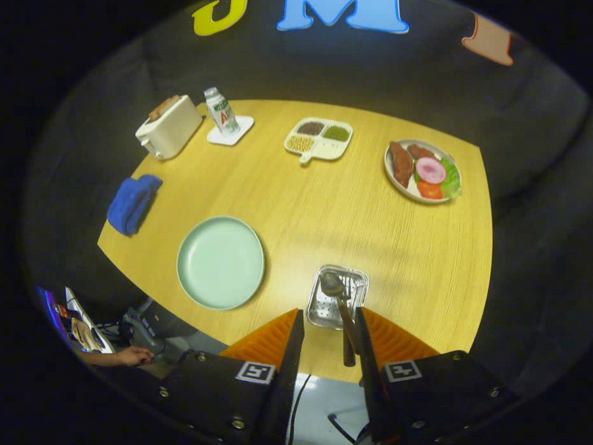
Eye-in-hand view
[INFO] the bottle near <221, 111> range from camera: 48.0 centimeters
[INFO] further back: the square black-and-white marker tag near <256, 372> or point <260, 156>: point <260, 156>
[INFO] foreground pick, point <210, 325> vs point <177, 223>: point <210, 325>
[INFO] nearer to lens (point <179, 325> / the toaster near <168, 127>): the toaster near <168, 127>
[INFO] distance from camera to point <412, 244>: 35.9 centimeters
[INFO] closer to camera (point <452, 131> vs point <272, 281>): point <272, 281>
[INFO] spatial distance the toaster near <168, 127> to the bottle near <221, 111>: 20.2 centimeters
